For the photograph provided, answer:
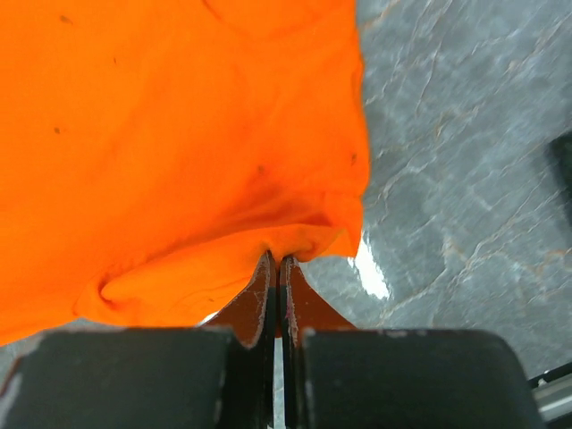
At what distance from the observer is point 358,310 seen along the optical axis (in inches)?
9.81

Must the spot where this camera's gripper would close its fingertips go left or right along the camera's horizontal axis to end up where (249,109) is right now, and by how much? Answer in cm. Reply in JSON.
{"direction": "left", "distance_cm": 2.2}

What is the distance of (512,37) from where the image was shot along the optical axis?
0.239m

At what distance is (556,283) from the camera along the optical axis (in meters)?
0.243

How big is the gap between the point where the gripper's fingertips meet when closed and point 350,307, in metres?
0.121

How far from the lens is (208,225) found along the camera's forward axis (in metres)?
0.250

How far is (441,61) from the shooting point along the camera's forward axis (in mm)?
242

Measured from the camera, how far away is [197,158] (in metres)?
0.249

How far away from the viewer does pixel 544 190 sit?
0.241 metres

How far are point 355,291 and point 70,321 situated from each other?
0.211 m

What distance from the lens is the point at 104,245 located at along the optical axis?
25.4 cm

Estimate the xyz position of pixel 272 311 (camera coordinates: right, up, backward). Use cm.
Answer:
(-0.3, -2.5, -9.2)

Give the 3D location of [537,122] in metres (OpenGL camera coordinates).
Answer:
(0.176, 0.064, -0.240)

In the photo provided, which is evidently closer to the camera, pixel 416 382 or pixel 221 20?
pixel 416 382

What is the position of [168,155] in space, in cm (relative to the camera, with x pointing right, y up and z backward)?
(-8.3, 4.2, -24.9)

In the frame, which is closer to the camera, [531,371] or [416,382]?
[416,382]

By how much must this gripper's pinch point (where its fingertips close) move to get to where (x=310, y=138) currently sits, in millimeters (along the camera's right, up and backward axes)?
(20, 74, -94)

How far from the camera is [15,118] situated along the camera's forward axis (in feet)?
0.831

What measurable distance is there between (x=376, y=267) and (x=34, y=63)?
0.289 m

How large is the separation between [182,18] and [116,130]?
92mm

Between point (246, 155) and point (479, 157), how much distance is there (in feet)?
0.536

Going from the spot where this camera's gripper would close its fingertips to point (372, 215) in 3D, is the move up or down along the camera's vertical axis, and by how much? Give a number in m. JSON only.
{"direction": "up", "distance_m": 0.020}

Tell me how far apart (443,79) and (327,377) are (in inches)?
10.26

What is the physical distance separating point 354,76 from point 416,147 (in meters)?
0.065

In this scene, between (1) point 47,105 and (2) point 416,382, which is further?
(1) point 47,105
